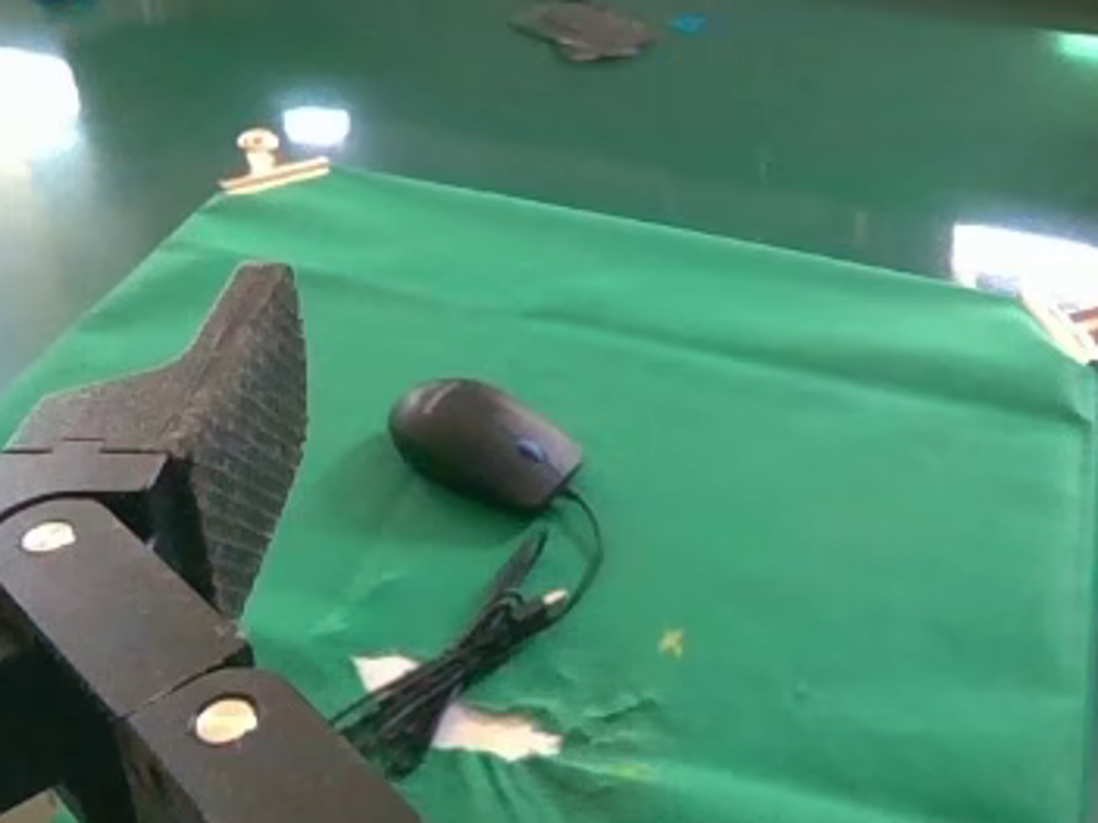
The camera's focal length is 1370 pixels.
Does the black mouse @ [467, 433] fit in 0.04 m of space side to side? Return JSON.

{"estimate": false}

What size is the black mouse @ [467, 433] along its longest edge (metres)? Return JSON.

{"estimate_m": 0.096}

